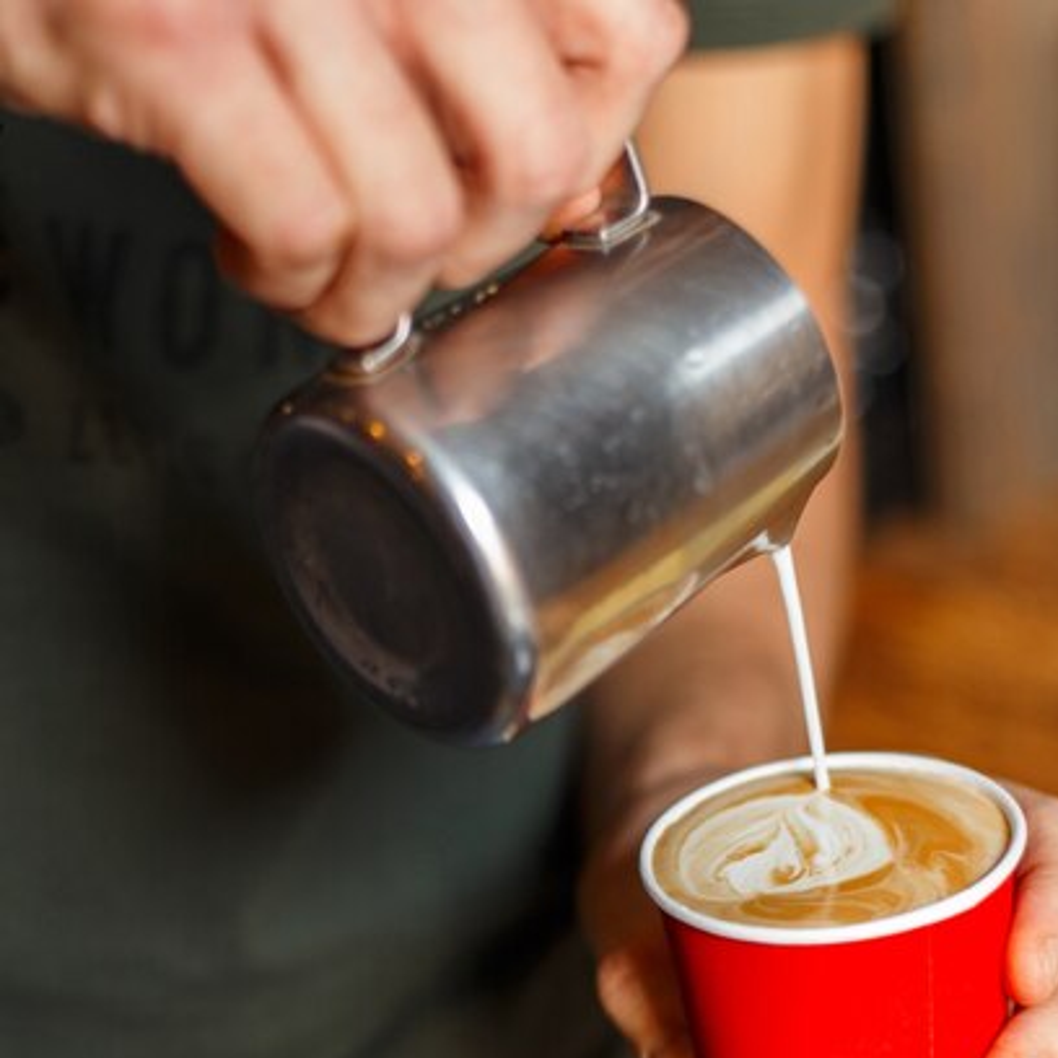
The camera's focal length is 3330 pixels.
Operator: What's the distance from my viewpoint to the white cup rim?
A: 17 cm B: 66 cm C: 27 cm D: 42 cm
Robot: B
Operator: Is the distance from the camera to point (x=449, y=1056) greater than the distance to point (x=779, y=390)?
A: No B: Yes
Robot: B
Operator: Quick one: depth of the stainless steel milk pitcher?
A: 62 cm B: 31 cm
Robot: A
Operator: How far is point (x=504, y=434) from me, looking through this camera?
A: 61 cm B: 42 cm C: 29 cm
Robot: A
